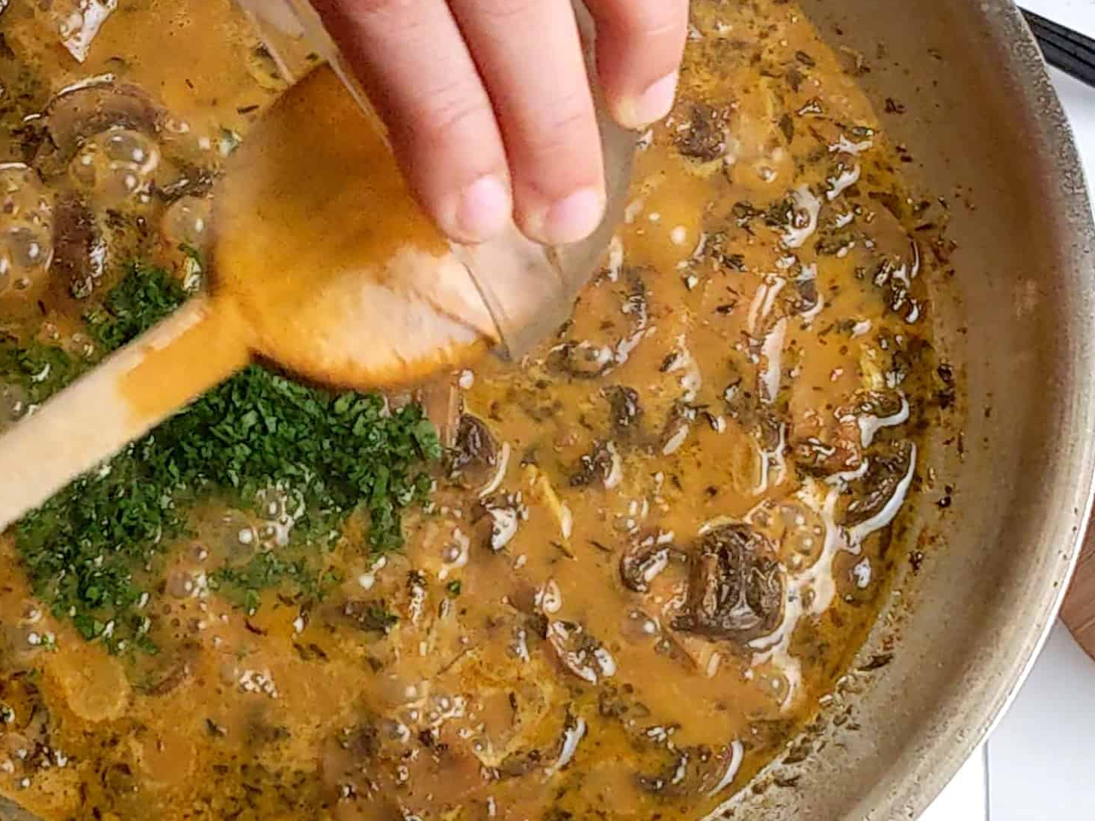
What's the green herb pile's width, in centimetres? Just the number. 7.2
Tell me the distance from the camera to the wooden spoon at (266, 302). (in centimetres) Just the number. 49.5
